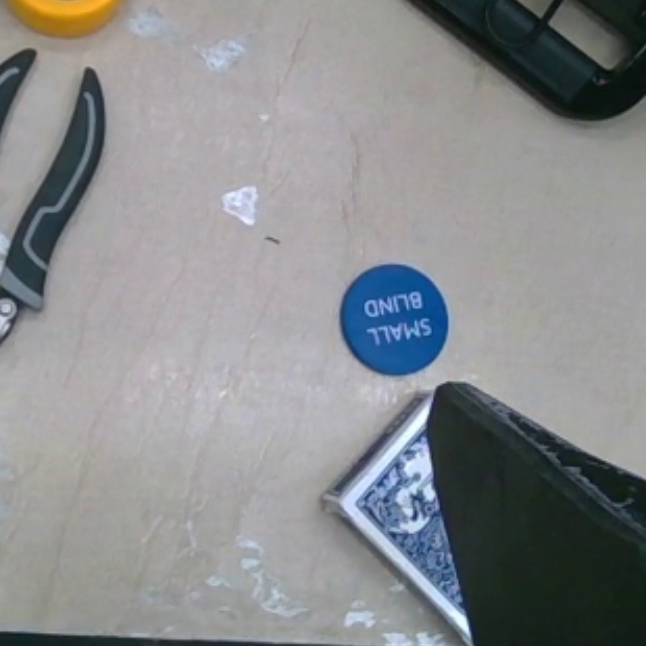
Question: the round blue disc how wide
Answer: 4.8 cm.

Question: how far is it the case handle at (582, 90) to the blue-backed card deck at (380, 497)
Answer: 21.0 cm.

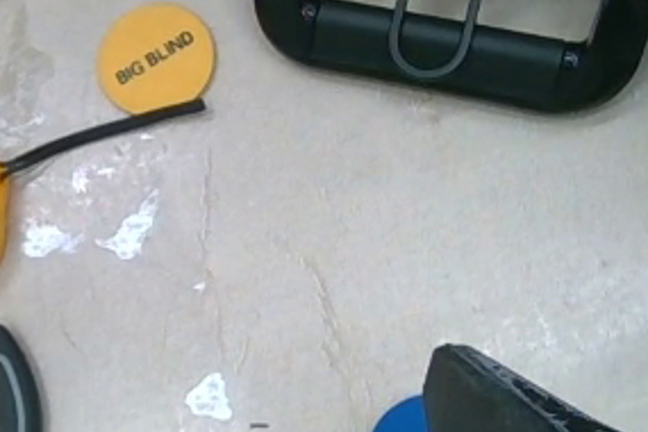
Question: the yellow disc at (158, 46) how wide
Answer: 4.7 cm.

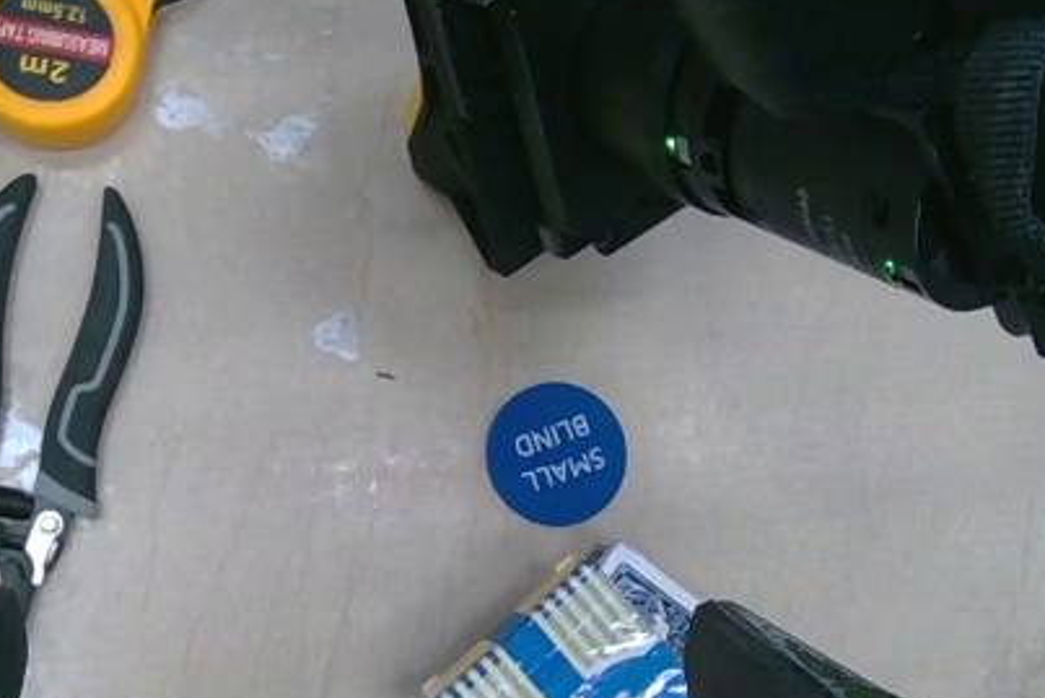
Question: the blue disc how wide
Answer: 4.9 cm.

